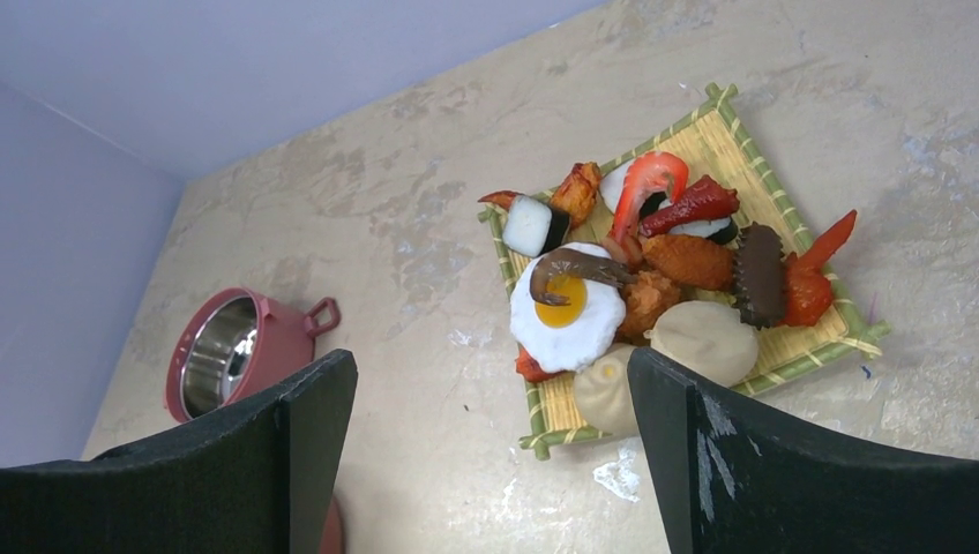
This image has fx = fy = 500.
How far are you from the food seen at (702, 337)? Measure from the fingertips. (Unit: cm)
about 18.1 cm
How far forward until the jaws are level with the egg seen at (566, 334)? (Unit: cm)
about 12.2 cm
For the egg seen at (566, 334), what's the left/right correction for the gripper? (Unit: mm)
right by 47 mm
